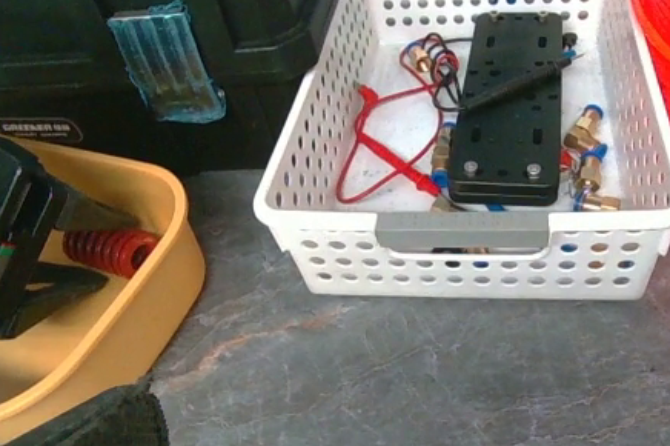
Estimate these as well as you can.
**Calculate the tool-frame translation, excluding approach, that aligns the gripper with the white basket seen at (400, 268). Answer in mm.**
left by 17 mm, then down by 101 mm

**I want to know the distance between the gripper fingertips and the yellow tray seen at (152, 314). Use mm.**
256 mm

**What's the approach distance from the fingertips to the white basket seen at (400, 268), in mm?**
197 mm

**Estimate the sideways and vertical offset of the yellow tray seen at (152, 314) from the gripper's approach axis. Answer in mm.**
left by 145 mm, then down by 117 mm

